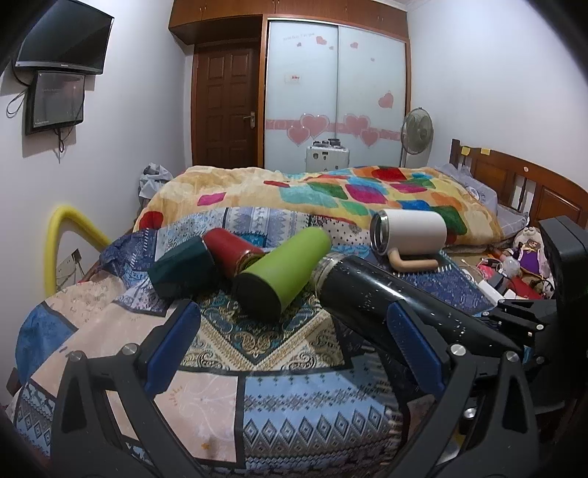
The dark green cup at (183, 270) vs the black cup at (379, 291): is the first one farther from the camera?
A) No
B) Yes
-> B
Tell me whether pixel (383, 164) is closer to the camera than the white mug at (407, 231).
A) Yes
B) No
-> B
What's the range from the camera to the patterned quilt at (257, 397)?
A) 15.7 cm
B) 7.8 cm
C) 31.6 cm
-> A
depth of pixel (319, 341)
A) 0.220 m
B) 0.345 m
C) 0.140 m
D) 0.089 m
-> A
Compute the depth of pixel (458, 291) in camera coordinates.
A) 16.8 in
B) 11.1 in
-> B
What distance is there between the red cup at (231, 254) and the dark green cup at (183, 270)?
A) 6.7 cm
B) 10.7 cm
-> A
